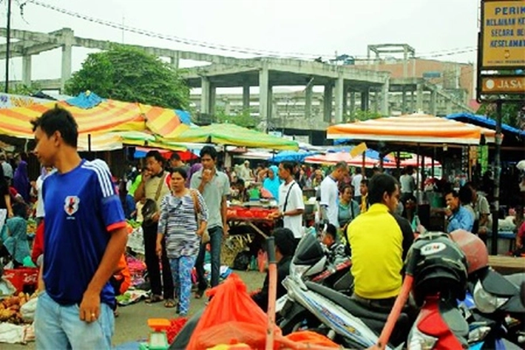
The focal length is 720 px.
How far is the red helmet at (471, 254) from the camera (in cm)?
452.3
